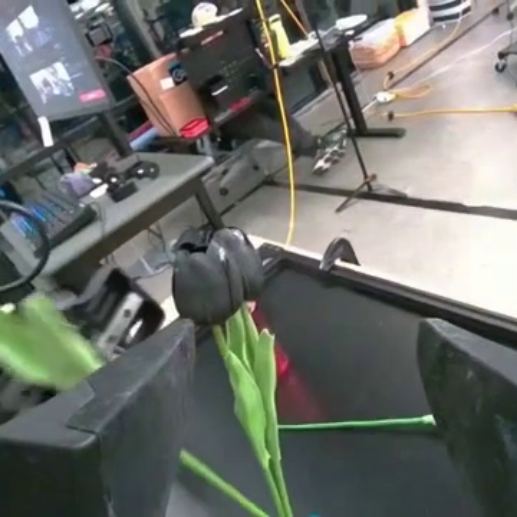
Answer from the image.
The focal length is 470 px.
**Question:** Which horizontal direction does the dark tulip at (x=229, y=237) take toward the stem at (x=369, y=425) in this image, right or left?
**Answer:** right

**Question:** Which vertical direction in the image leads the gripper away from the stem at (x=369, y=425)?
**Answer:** up

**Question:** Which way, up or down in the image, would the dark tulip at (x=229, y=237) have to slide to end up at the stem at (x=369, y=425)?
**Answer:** down

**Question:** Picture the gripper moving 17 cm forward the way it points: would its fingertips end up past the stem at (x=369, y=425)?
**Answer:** no

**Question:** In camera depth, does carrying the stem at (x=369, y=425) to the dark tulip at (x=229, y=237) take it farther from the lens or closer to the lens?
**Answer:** closer

